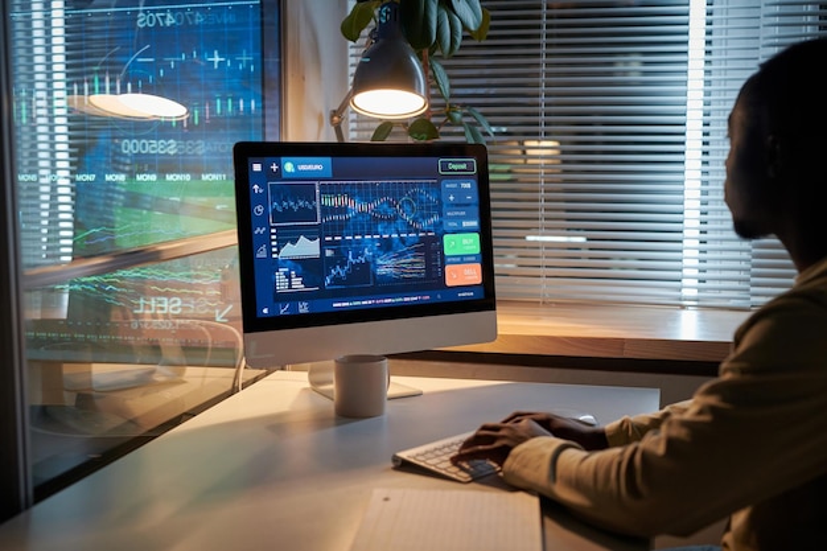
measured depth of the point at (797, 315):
1.46 m
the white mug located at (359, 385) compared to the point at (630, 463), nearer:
the point at (630, 463)
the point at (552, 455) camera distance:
1.68 m
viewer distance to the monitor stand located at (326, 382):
2.27 m
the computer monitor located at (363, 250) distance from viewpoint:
2.06 m
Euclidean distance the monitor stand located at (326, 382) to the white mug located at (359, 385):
0.21 m
